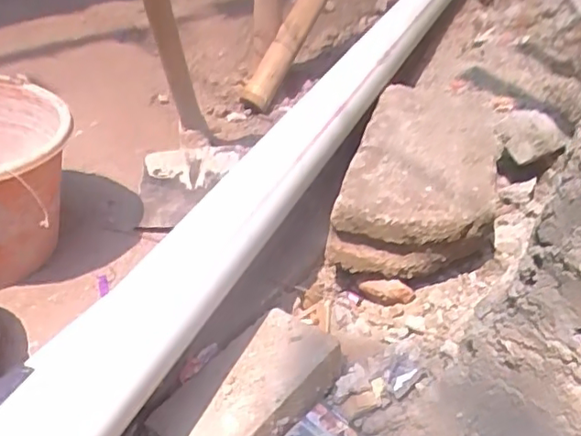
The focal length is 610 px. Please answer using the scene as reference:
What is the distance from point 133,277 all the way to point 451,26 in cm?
101.1

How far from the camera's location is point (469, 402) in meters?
0.562

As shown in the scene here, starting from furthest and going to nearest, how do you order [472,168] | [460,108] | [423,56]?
[423,56], [460,108], [472,168]

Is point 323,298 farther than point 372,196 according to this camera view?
Yes

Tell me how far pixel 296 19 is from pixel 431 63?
0.963 feet

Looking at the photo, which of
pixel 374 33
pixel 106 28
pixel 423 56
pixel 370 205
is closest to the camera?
pixel 370 205

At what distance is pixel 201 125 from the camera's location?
1.054 metres

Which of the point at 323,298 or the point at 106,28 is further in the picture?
the point at 106,28

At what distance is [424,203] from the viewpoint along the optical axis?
0.752m

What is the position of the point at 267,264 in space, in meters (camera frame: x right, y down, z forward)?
(-0.030, 0.060, 0.792)

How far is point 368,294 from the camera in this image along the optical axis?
808mm

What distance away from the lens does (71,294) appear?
77.9 centimetres

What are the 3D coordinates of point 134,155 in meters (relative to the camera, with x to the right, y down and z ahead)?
(-0.255, -0.102, 1.003)

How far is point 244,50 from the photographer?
1.286 meters

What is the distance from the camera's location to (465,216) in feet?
2.441

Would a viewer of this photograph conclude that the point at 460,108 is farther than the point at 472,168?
Yes

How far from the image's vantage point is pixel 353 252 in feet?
2.534

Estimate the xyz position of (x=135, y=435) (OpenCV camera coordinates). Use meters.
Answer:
(-0.161, 0.226, 0.638)

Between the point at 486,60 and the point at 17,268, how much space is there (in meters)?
0.934

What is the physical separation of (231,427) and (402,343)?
0.236 m

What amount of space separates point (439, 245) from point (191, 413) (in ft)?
1.134

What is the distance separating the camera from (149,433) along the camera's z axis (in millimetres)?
639

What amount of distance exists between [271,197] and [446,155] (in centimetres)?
29.0
